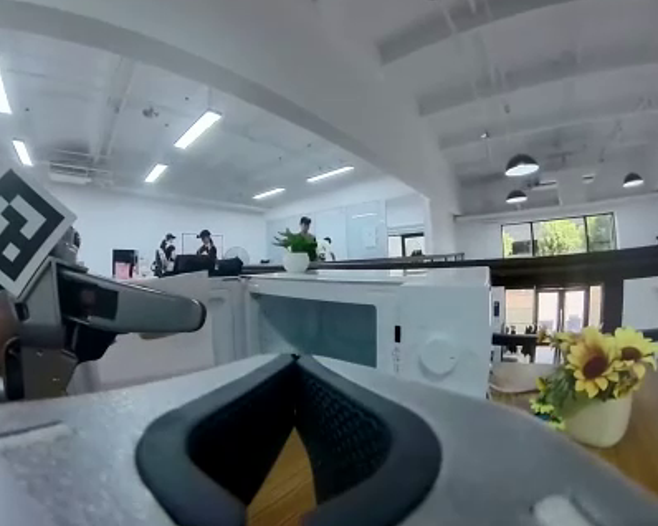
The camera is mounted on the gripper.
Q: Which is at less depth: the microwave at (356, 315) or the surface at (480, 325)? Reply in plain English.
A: It's the surface at (480, 325).
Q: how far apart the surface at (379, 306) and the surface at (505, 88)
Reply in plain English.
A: The distance is about 4.6 m.
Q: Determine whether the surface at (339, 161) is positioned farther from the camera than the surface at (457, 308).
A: Yes.
